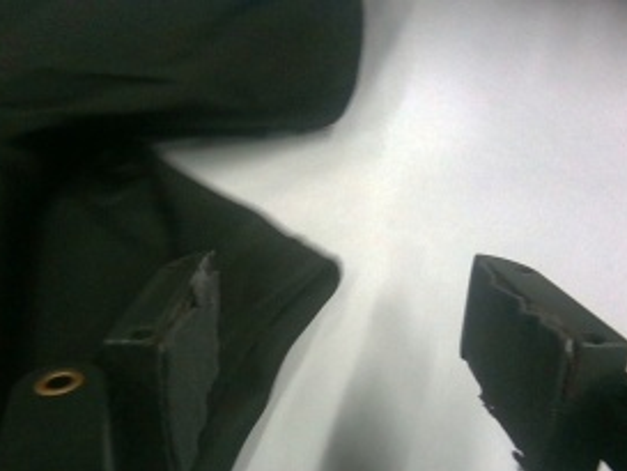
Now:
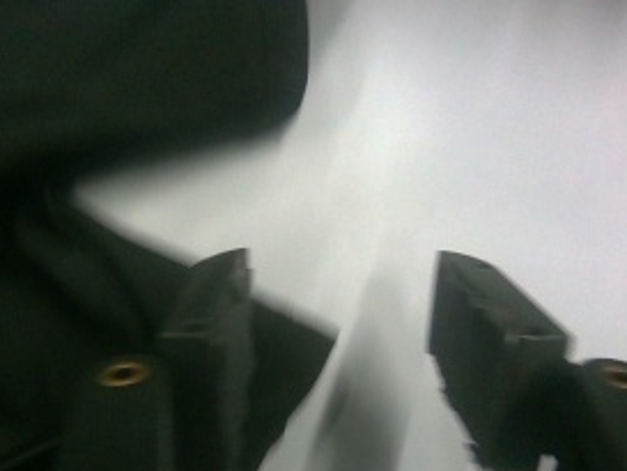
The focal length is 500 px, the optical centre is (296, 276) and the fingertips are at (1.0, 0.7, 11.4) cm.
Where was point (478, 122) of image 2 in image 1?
[512, 124]
